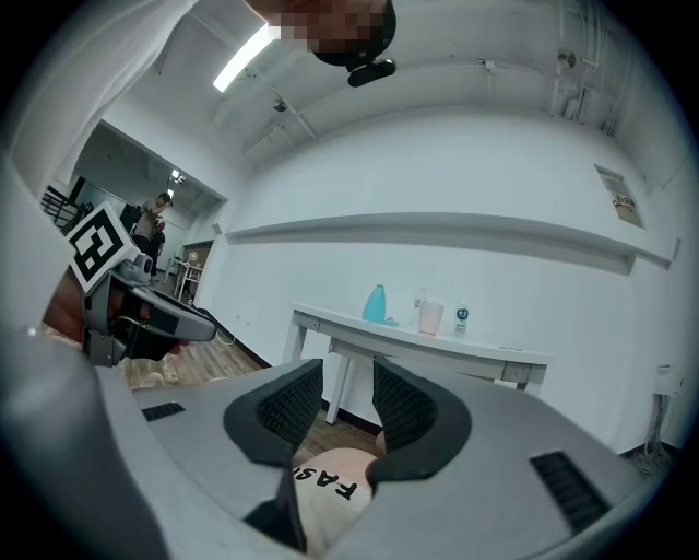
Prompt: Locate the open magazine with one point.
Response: no open magazine visible

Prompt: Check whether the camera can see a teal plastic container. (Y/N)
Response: Y

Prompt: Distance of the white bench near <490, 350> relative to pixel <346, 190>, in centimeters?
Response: 140 centimeters

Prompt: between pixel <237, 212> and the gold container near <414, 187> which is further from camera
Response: gold container not found

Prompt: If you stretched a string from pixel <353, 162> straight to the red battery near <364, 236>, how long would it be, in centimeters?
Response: no red battery in view

